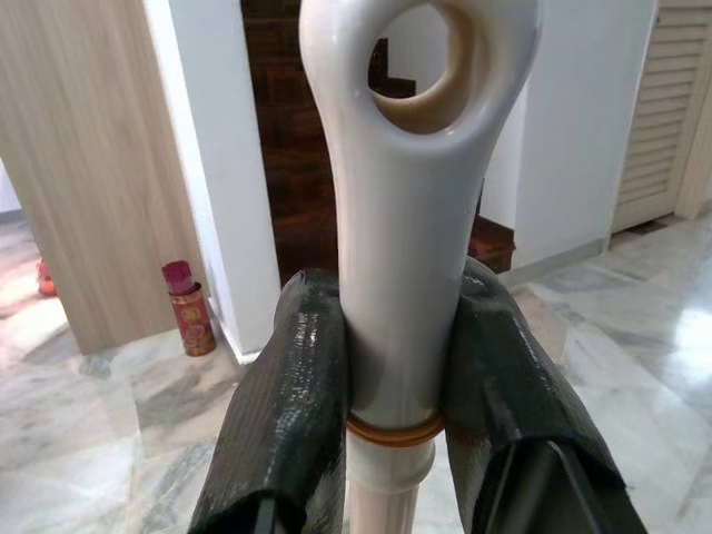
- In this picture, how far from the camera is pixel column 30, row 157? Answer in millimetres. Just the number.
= 1215
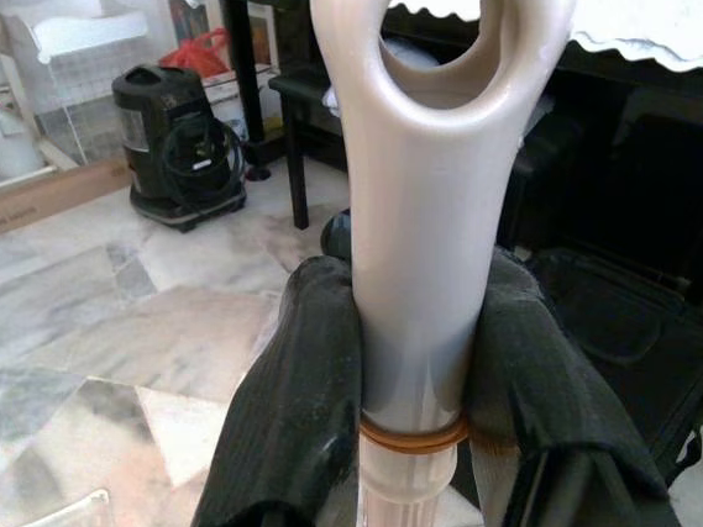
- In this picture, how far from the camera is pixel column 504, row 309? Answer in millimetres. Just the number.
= 76
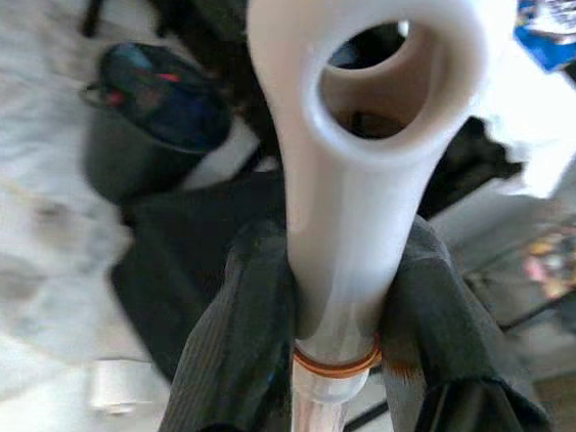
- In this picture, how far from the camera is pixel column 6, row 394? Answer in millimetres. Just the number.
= 685
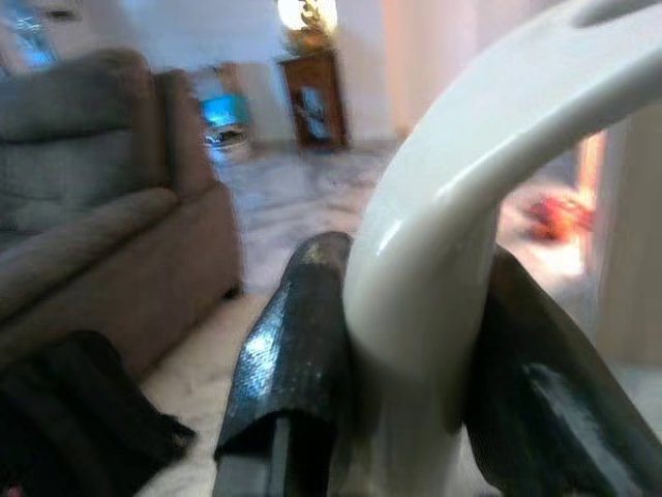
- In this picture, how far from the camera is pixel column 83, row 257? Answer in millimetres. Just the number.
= 951
